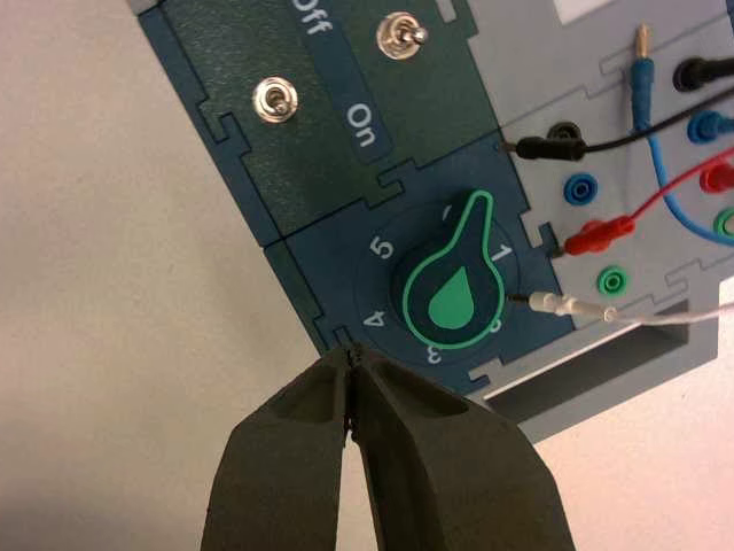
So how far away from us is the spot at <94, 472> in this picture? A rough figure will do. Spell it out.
Thirty-one centimetres.
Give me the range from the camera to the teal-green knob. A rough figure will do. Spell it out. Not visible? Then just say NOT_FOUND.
Twenty centimetres.
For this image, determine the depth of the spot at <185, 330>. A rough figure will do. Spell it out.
Twenty-nine centimetres.
